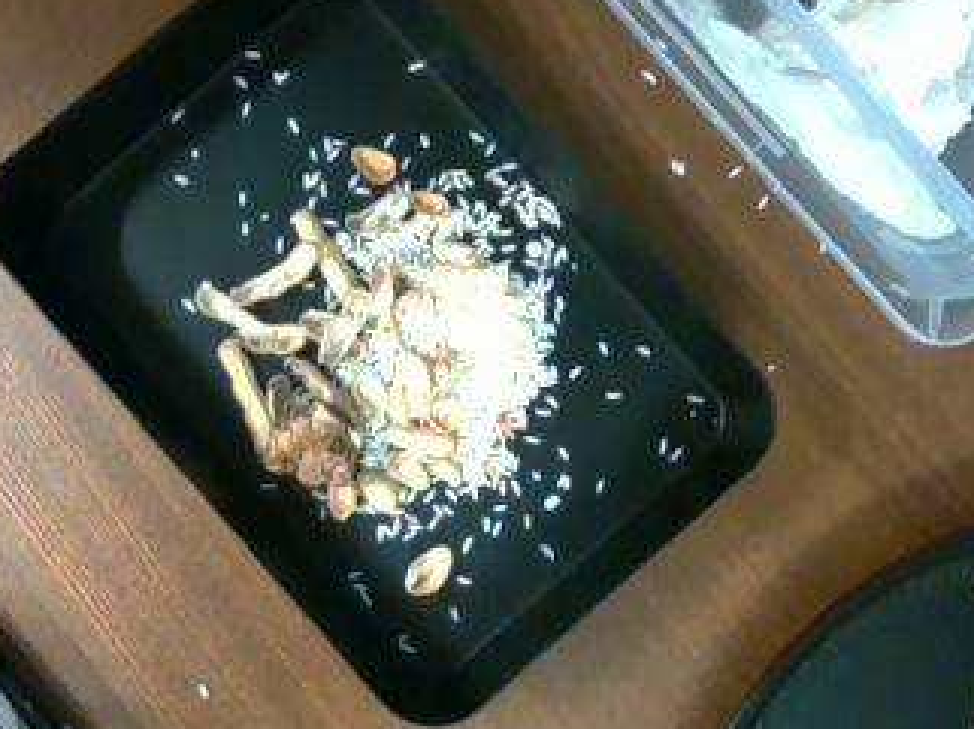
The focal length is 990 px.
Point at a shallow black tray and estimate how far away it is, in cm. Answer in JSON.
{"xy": [119, 222], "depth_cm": 40.6}
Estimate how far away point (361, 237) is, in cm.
40.6
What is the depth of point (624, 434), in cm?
40.8
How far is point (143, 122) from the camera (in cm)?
40.0
